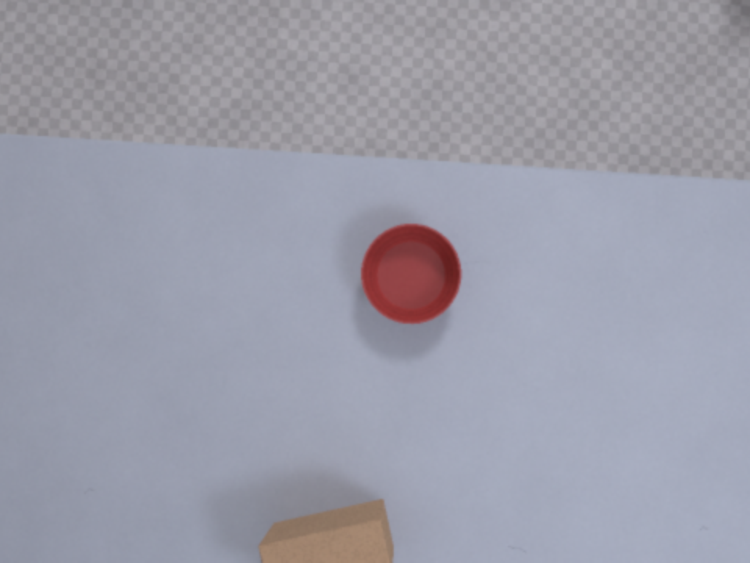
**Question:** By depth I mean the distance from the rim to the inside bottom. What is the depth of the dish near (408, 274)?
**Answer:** 0.8 inches

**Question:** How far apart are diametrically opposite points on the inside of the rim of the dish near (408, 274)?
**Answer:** 2.3 inches

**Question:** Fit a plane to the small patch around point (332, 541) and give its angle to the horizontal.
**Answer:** 0°

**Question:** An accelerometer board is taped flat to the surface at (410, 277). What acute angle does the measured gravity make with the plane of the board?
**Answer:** 90°

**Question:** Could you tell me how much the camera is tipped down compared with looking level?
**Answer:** 86°

